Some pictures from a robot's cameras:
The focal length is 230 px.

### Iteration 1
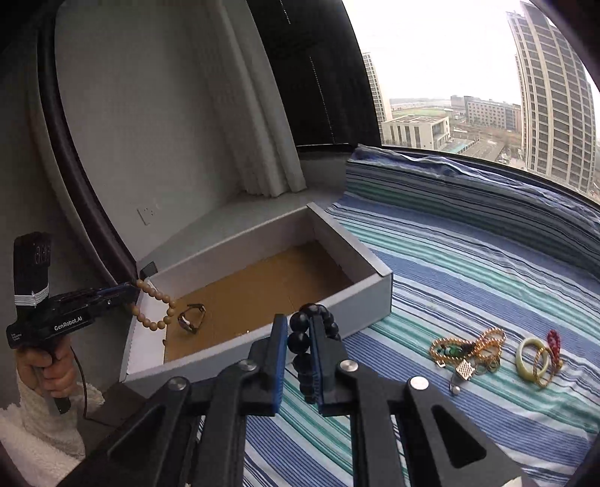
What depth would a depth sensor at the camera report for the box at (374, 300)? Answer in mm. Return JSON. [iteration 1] {"value_mm": 331}

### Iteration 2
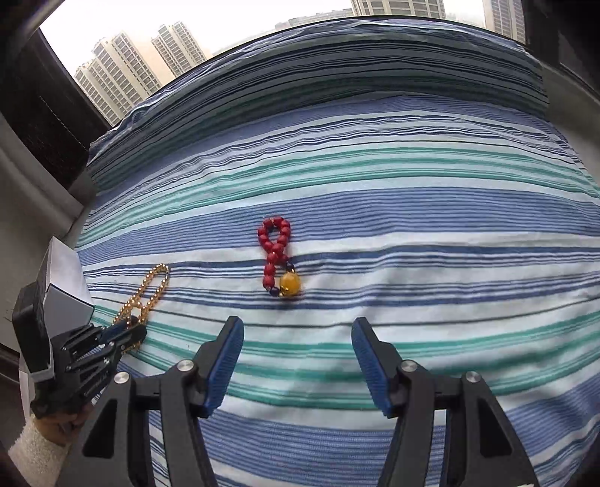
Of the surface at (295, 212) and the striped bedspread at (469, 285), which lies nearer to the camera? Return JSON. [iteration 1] {"value": "striped bedspread at (469, 285)"}
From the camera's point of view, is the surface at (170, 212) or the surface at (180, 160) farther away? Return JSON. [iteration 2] {"value": "surface at (180, 160)"}
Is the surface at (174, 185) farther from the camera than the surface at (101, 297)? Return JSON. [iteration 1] {"value": true}
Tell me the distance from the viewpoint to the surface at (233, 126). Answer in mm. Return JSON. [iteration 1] {"value_mm": 826}
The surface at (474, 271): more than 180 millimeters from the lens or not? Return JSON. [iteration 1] {"value": true}
